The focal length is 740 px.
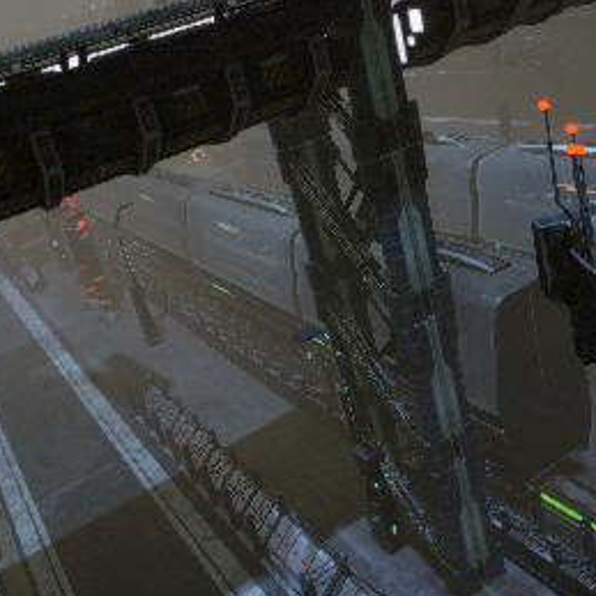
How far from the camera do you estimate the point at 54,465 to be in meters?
22.7

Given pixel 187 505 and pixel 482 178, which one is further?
pixel 482 178

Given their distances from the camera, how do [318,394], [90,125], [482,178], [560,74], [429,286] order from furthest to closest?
[560,74] → [482,178] → [318,394] → [429,286] → [90,125]

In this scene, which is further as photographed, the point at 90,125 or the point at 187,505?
the point at 187,505

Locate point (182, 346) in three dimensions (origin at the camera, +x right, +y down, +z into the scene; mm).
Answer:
(-4512, 1746, 28122)

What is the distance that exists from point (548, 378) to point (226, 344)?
1187 centimetres

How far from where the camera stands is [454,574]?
1500cm

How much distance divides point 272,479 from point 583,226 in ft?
48.4

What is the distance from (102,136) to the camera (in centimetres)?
879

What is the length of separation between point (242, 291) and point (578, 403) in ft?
40.8

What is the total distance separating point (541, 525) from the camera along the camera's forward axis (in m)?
16.1

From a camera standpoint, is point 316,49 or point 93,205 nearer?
point 316,49

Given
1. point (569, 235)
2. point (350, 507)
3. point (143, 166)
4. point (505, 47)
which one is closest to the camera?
point (569, 235)

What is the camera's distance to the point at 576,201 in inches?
867

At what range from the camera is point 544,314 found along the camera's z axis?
54.6 ft

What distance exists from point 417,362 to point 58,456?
14.5 m

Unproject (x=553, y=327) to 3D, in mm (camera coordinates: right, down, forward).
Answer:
(5509, 565, 16905)

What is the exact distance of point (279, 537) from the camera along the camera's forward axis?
17.1 metres

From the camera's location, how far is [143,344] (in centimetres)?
2910

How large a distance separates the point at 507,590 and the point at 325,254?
741cm

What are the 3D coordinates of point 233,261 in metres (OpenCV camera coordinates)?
(-2.81, -1.65, 30.70)

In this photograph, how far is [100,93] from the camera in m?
8.58

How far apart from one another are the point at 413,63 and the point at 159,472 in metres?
14.0
